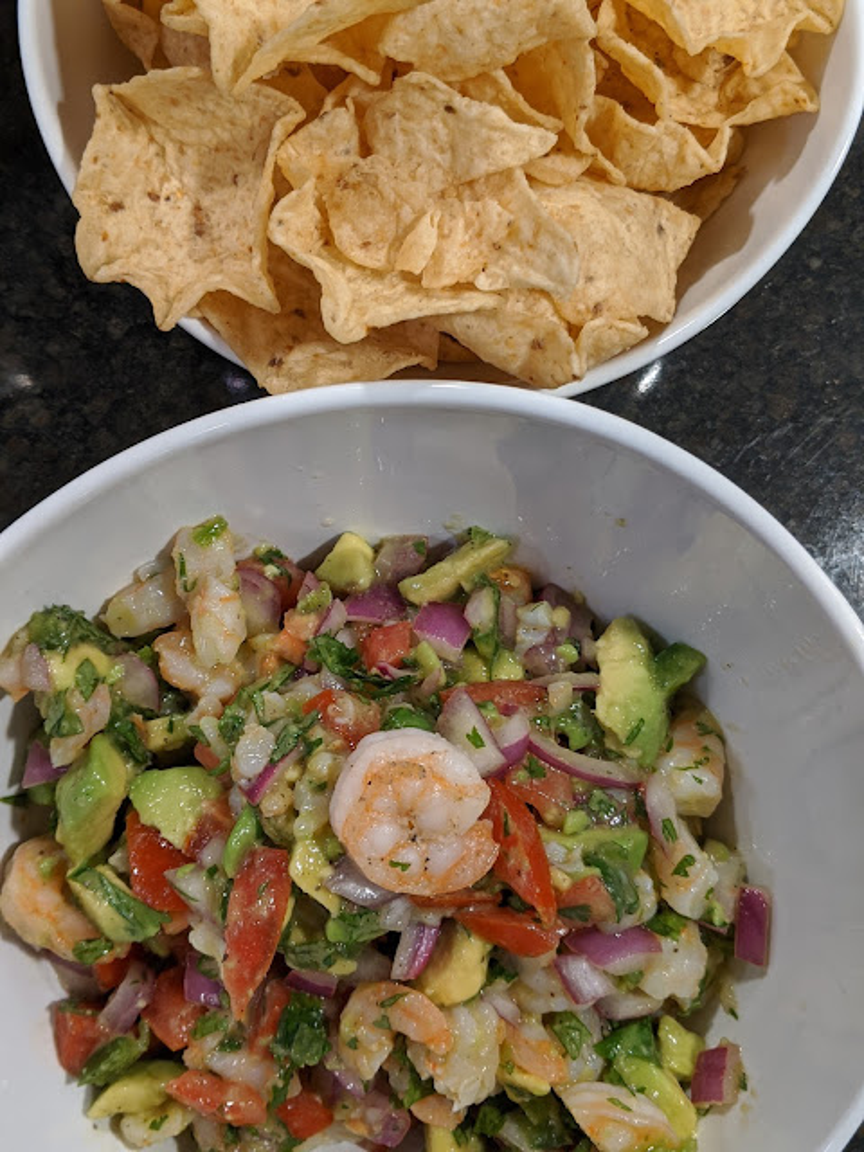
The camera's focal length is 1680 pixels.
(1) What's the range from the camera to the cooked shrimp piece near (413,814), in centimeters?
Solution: 31.6
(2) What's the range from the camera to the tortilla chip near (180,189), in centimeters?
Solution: 34.2
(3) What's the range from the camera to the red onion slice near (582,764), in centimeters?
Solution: 33.5
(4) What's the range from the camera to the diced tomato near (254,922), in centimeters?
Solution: 32.1
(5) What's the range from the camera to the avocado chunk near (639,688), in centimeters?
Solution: 34.2
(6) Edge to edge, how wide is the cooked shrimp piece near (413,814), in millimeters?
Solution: 28
